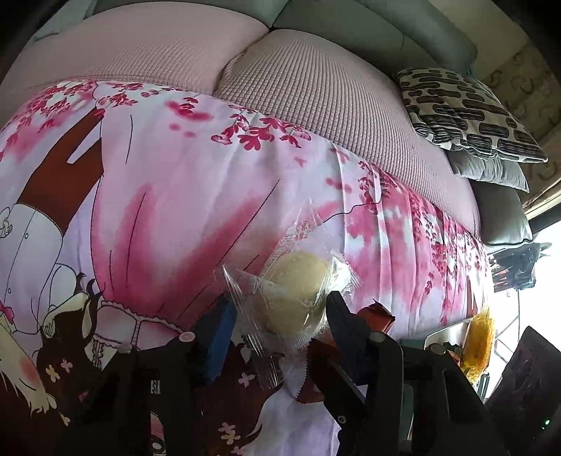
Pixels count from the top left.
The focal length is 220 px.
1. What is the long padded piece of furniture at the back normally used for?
It is a sofa, which is normally used for sitting or lounging on.
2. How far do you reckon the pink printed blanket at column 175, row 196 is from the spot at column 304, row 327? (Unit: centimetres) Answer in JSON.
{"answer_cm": 11.6}
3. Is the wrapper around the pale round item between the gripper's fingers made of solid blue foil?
No, the wrapper is clear, see-through plastic.
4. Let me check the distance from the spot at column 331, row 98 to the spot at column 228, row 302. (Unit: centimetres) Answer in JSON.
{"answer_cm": 30.6}
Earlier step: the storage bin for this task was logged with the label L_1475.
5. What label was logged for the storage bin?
The storage bin was logged with the label L_1475.
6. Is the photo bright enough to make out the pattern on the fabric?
Yes, the light is good enough to see the printed pattern clearly, although the gripper itself looks dark.
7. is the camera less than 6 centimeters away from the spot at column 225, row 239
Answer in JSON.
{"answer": false}
